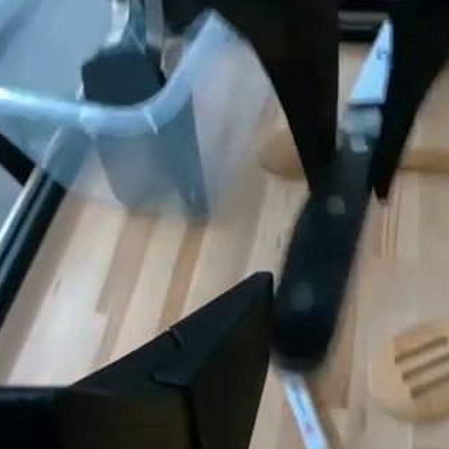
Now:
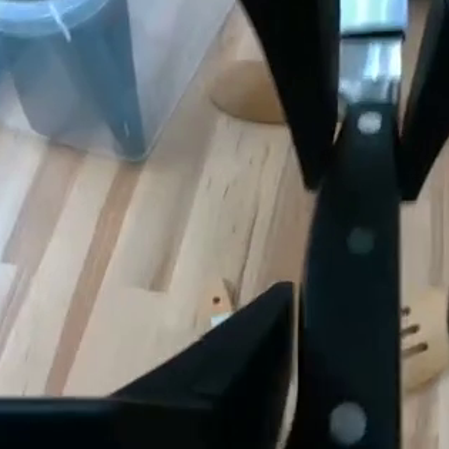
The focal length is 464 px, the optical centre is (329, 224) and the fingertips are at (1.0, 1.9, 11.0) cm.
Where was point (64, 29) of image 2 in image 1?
[153, 126]
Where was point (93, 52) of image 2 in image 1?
[169, 137]
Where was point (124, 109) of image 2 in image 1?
[191, 177]
